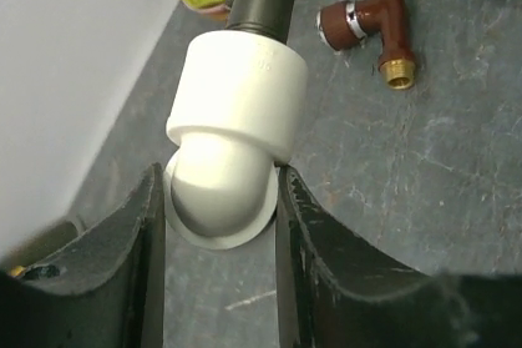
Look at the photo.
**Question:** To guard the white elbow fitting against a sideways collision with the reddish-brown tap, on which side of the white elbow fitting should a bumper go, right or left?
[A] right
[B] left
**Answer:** A

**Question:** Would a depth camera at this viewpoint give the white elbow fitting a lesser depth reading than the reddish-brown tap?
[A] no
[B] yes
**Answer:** B

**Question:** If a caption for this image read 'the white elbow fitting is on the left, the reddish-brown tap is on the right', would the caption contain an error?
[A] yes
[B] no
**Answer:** B

